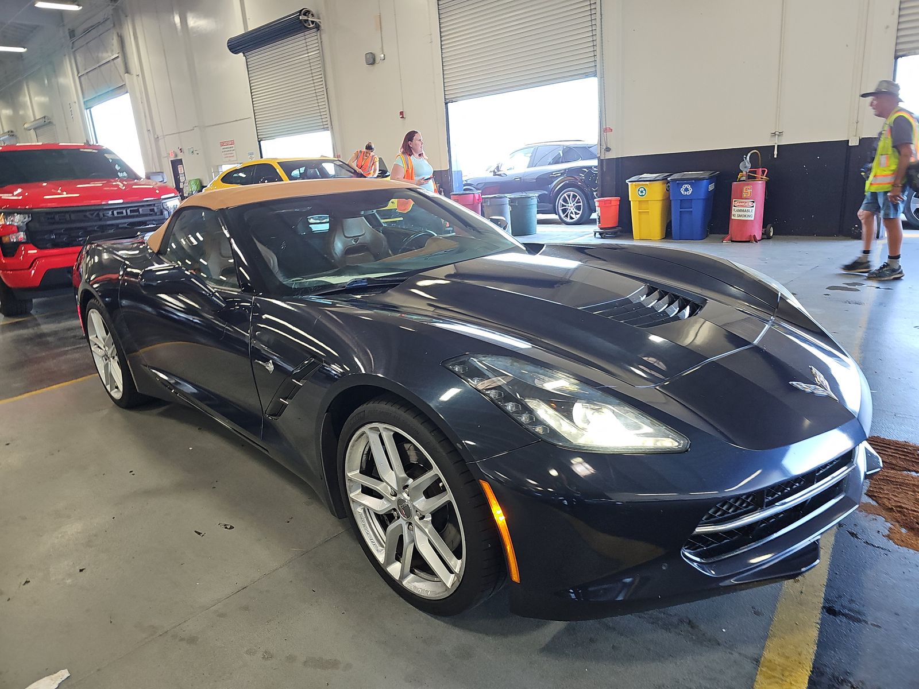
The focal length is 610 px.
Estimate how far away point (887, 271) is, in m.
5.43
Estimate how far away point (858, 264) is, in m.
5.69
